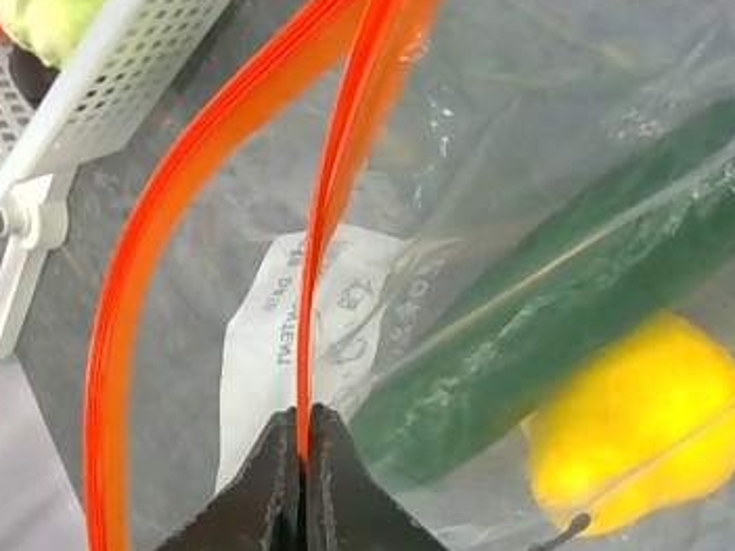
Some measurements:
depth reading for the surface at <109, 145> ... 48 cm
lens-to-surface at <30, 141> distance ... 39 cm
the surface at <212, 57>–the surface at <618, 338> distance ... 31 cm
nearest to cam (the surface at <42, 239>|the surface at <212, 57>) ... the surface at <212, 57>
